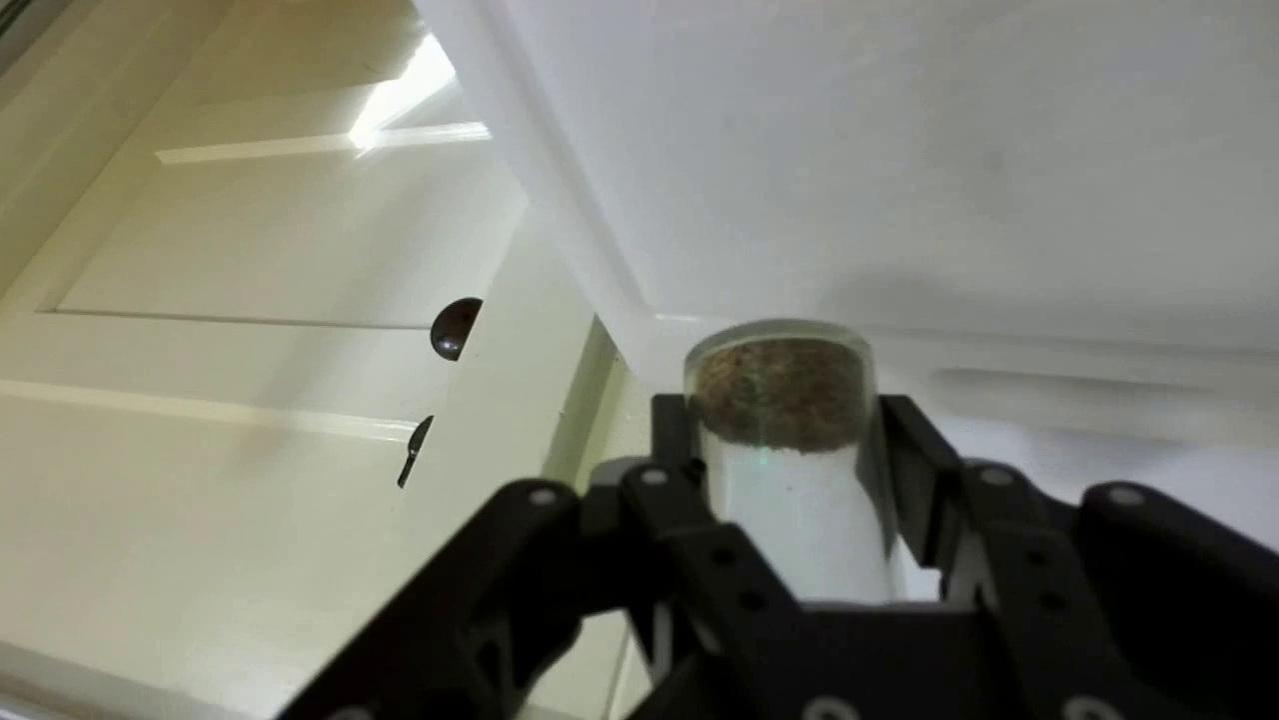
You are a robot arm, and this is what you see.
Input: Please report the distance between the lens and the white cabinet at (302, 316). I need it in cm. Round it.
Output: 78 cm.
